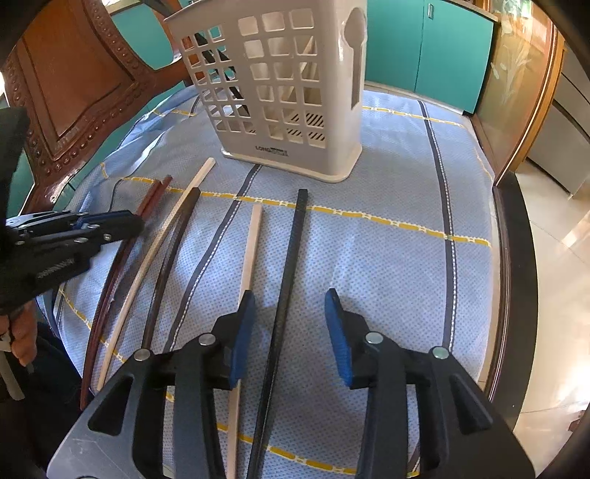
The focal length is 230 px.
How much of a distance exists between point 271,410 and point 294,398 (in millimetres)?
14

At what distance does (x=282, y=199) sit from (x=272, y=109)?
2.74 inches

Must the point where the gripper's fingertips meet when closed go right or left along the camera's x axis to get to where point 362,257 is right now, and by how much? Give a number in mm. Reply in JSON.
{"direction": "right", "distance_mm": 43}

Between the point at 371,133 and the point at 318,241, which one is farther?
the point at 371,133

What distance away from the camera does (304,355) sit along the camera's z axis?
0.366 ft

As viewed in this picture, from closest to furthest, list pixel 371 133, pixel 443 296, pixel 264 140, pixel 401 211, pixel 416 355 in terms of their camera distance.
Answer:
pixel 416 355
pixel 443 296
pixel 401 211
pixel 264 140
pixel 371 133

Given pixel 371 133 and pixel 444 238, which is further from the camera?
pixel 371 133

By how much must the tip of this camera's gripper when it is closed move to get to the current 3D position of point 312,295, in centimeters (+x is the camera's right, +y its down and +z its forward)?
(1.1, -0.4, 0.0)

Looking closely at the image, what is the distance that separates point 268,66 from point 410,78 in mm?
1451

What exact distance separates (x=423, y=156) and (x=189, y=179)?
0.223m

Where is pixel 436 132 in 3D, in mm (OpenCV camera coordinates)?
(156, -115, 189)

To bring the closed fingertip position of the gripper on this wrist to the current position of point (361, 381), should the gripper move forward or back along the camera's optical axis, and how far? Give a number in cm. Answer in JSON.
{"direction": "back", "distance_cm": 6.5}

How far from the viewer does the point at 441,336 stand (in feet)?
0.332

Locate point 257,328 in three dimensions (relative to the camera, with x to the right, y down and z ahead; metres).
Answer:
(-0.020, 0.051, 0.123)

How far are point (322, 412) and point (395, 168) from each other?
18.6 cm

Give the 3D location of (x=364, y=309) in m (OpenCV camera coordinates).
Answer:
(0.041, 0.040, 0.120)

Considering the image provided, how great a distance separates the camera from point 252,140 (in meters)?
0.181

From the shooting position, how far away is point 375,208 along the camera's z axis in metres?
0.156

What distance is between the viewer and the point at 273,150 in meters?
0.179

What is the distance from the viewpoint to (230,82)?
132 mm

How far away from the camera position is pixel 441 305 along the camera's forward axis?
11.1 cm

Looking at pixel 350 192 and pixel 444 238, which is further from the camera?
pixel 350 192

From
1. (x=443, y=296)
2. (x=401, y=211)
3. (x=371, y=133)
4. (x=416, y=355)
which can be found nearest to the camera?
(x=416, y=355)

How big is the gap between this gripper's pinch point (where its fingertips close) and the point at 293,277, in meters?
0.015

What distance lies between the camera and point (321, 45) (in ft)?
0.282

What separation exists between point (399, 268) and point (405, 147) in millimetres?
127

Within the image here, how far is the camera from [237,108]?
158mm
